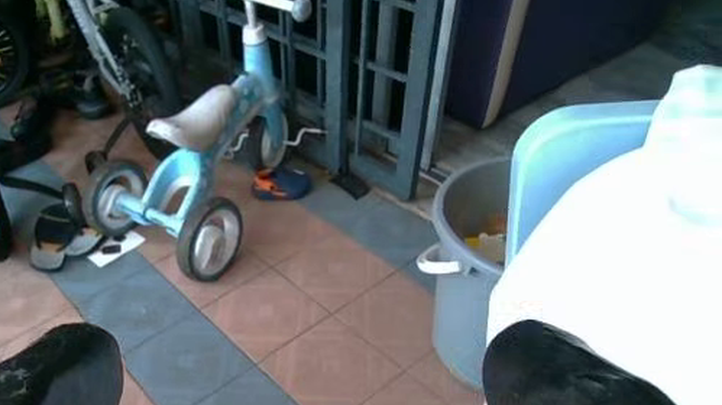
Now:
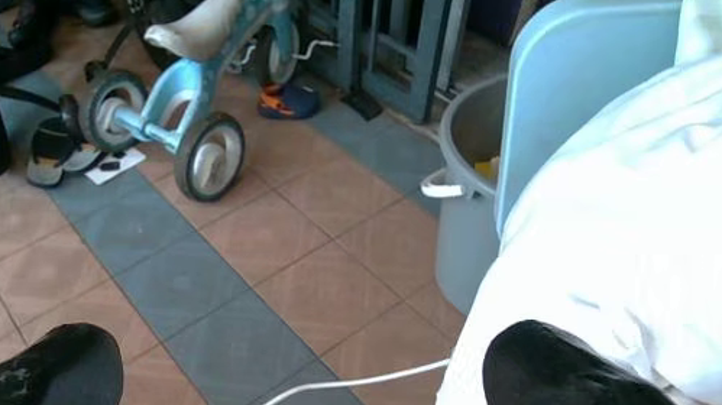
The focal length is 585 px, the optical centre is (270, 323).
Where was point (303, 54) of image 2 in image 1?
[292, 140]
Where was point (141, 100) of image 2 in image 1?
[141, 187]
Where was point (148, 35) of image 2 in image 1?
[150, 128]
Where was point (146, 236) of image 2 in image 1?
[150, 316]
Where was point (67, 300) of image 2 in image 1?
hidden
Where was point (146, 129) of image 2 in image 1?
[147, 214]
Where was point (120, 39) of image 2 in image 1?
[119, 131]
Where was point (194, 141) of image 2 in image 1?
[196, 224]
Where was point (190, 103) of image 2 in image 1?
[189, 189]
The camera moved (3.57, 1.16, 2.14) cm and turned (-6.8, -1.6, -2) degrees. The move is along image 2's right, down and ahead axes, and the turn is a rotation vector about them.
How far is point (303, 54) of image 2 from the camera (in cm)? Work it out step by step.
In image 1: (292, 140)
Lens distortion: small
Corrected for the turn = (292, 140) rotated by (6.8, 1.6, 2) degrees = (318, 61)
Disparity in x = 318 - 303 = 15 px
Pixels from centre = 318 - 270 = 48 px
Depth = (focal length × move right - pixels from centre × move ahead) / disparity = (585 × 3.57 - 48 × 2.14) / 15 = (2088.45 - 102.72) / 15 = 1985.73 / 15 = 132.4 cm
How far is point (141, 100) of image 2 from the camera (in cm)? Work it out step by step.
In image 1: (141, 187)
Lens distortion: small
Corrected for the turn = (141, 187) rotated by (6.8, 1.6, 2) degrees = (160, 108)
Disparity in x = 160 - 141 = 19 px
Pixels from centre = 160 - 270 = -110 px
Depth = (focal length × move right - pixels from centre × move ahead) / disparity = (585 × 3.57 - (-110) × 2.14) / 19 = (2088.45 - (-235.4)) / 19 = 2323.85 / 19 = 122.3 cm
